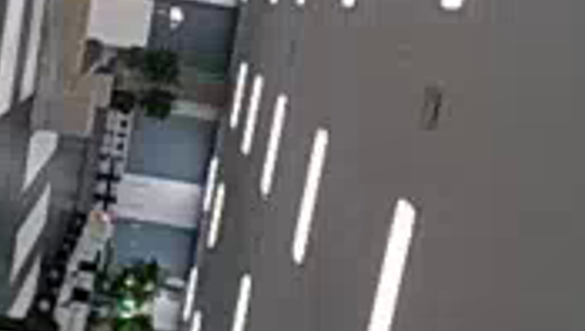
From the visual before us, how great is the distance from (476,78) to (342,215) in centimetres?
217.3

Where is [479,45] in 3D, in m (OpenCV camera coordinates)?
(0.943, -0.630, 3.928)

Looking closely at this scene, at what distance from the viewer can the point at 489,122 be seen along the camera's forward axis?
369.9 cm

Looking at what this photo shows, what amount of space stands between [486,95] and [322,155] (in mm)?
2998

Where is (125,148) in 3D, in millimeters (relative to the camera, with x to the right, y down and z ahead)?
(-3402, -334, 14483)

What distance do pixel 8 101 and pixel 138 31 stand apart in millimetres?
3865

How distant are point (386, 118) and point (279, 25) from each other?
16.727 feet

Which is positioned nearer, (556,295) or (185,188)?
(556,295)

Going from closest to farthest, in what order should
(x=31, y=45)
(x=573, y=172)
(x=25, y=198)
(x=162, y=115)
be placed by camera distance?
(x=573, y=172), (x=31, y=45), (x=25, y=198), (x=162, y=115)

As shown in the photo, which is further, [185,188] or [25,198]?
[185,188]

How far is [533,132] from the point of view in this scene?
10.779 ft

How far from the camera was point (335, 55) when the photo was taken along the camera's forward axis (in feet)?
22.48

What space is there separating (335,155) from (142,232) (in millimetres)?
9390

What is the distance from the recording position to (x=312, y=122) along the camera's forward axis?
7.31 meters

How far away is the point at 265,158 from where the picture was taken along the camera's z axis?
924.7cm

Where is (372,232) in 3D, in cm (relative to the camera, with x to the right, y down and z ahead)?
(50.7, 43.5, 508.0)

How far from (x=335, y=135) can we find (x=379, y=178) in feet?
4.55

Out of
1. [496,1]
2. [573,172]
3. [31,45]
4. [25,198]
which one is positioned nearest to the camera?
[573,172]

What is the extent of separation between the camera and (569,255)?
9.555 ft

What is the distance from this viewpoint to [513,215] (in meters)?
3.35

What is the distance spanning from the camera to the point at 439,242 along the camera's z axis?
4.02 m

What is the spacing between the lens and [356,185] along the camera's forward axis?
5637 mm
